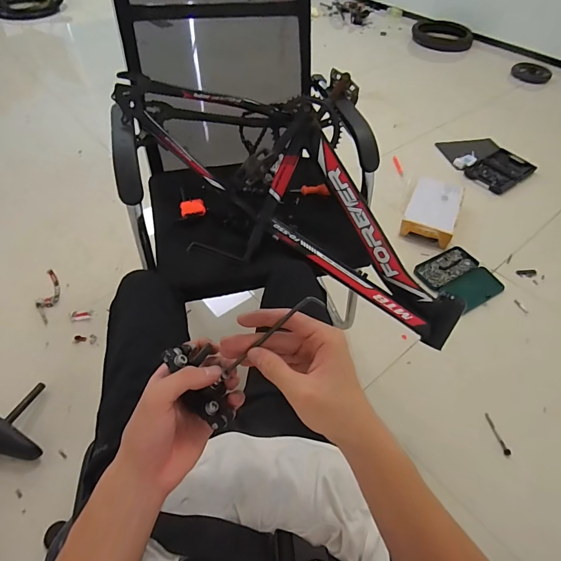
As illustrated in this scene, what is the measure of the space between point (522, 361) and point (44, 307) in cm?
155.6

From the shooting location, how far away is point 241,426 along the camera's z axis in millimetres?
506

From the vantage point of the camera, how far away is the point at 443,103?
7.459 ft

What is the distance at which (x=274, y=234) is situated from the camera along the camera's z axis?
0.81 meters

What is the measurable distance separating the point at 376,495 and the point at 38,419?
3.397 feet

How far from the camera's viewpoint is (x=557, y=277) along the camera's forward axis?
1411mm

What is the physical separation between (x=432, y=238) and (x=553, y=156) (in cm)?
107.3

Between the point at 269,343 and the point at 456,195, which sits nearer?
the point at 269,343

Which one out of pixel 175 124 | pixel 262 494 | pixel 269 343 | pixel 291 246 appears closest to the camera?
pixel 269 343

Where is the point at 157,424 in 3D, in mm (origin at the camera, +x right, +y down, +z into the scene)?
(-99, 116, 302)

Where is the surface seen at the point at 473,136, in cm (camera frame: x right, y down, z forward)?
(103.7, -77.2, 202.2)

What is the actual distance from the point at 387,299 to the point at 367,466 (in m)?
0.52

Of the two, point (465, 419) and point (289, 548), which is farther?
point (465, 419)

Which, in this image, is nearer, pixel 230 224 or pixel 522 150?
pixel 230 224

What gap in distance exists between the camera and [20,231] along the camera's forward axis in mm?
1447

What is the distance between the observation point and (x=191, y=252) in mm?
810

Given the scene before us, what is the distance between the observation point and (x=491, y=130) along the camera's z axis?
2091mm

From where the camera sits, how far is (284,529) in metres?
0.34

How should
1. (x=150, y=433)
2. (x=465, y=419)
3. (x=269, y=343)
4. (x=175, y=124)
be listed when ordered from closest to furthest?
(x=150, y=433) < (x=269, y=343) < (x=465, y=419) < (x=175, y=124)

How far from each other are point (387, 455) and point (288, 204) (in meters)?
0.70

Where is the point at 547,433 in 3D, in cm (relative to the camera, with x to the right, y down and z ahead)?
(73.3, 42.0, 103.2)

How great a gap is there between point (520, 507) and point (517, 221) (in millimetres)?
1085

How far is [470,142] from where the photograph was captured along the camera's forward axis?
1.97m
